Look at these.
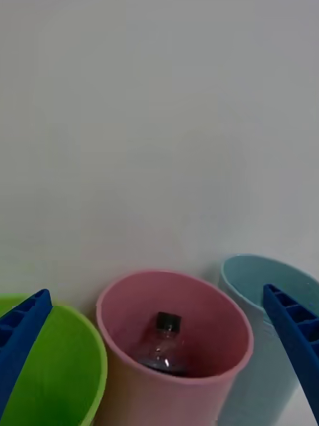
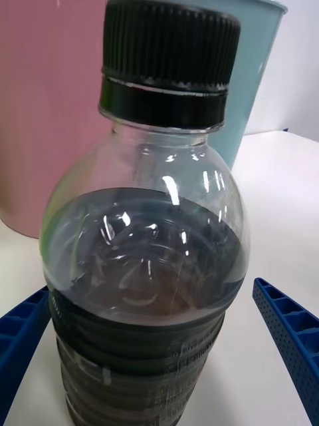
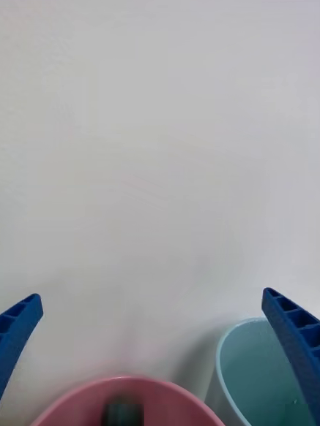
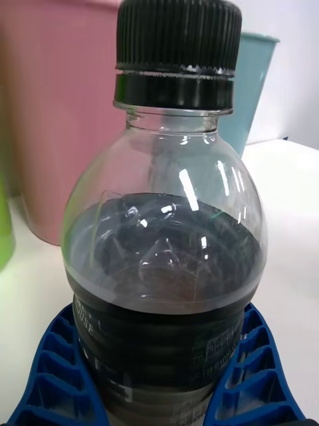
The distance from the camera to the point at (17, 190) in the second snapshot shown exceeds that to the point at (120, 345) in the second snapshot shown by 6 inches.
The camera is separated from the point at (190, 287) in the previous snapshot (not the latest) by 11 inches.
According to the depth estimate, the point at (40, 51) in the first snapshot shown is 9 inches from the camera.
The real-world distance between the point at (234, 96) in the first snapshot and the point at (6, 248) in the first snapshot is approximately 13 inches.
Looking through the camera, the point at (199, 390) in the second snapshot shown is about 6 inches away.
